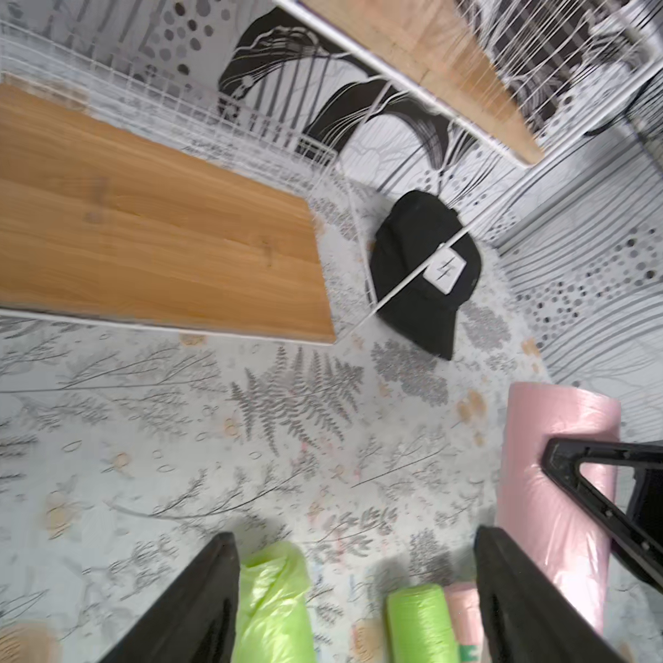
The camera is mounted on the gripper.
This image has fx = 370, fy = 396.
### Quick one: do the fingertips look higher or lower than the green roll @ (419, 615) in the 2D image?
The fingertips are higher in the 2D image.

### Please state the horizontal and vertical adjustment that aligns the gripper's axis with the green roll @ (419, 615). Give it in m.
Go 0.052m right and 0.233m down.

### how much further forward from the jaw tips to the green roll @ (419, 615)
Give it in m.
The green roll @ (419, 615) is 0.107m ahead.

